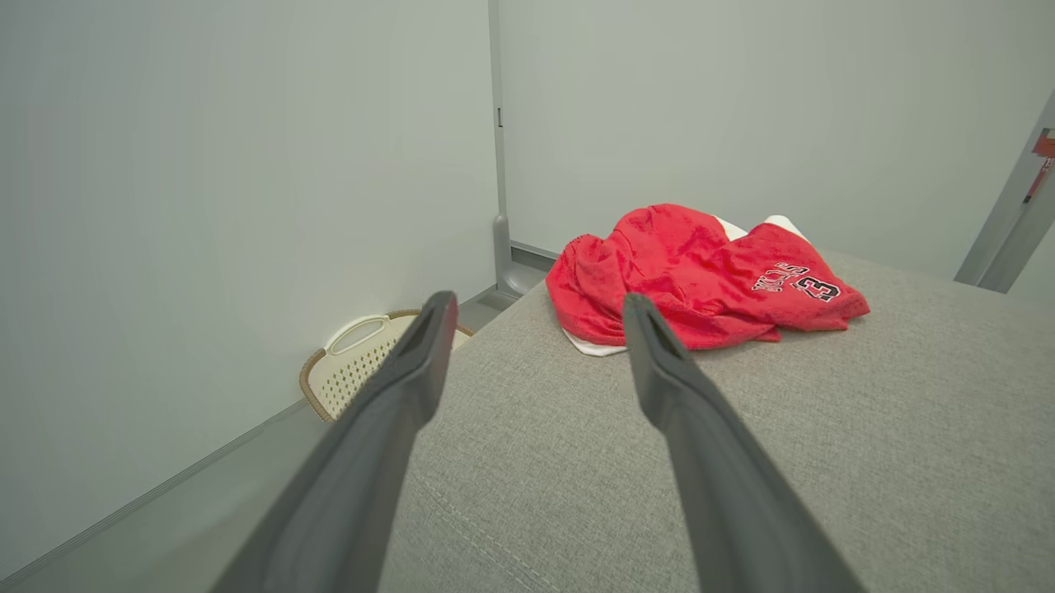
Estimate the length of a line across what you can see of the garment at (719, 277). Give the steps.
True span: about 25.2 cm
Endpoints: (549, 273), (840, 280)
Span in the image = sqrt((840 - 549)^2 + (280 - 273)^2) = 291 px
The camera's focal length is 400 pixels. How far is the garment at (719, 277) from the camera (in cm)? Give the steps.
Depth = focal length * true span / span in the image = 400 * 25.2 / 291 = 34.6 cm
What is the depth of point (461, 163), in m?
0.738
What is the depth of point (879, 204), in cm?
66.1
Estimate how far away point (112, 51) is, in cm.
35.0
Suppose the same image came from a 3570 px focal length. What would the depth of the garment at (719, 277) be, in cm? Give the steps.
Depth = focal length * true span / span in the image = 3570 * 25.2 / 291 = 309.2 cm
